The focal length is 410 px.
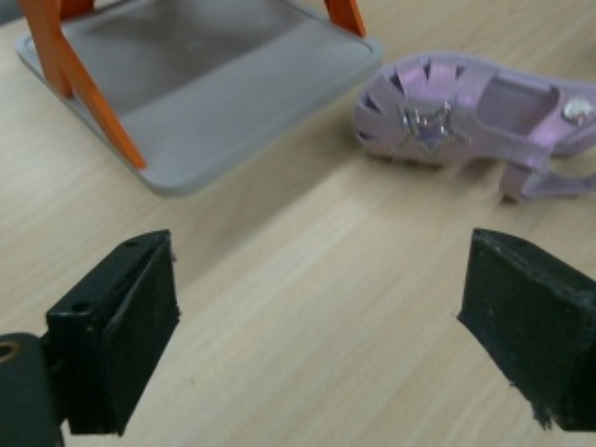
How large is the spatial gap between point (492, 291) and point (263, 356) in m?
0.146

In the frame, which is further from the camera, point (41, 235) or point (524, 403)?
point (41, 235)

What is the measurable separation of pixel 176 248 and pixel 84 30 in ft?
0.880

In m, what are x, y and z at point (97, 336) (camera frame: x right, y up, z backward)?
(-0.030, -0.017, -0.060)

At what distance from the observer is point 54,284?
9.05 inches

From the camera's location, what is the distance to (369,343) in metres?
0.215

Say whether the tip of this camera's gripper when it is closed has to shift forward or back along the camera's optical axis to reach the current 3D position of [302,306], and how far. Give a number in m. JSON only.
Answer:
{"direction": "forward", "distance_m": 0.112}

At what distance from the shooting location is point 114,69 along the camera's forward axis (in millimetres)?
340

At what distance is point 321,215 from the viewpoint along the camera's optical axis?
26.4 centimetres

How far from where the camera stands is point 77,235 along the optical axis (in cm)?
24.9

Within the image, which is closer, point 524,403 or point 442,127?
point 524,403

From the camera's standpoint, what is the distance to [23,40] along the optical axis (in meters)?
0.367

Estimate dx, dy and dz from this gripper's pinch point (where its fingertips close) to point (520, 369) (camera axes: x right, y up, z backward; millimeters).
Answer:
(37, -21, 33)

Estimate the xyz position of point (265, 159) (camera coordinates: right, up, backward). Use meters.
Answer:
(-0.024, 0.046, -0.292)

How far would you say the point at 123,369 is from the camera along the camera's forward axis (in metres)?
0.066

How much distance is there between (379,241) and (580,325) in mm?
187

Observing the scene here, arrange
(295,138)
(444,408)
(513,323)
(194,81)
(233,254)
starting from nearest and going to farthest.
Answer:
(513,323) < (444,408) < (233,254) < (295,138) < (194,81)

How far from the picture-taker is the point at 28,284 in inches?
9.03

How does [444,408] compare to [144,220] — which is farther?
[144,220]

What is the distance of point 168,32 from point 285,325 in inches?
11.93

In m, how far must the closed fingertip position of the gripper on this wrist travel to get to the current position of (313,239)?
0.139

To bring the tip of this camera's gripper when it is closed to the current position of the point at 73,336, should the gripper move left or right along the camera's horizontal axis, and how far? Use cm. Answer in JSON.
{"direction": "left", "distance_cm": 4.0}

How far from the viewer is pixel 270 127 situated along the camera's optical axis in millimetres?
301

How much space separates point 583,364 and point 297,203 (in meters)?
0.210

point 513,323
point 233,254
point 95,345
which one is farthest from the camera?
point 233,254

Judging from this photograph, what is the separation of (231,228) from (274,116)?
0.102 m

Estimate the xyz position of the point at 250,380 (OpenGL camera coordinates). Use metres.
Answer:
(-0.024, -0.079, -0.202)
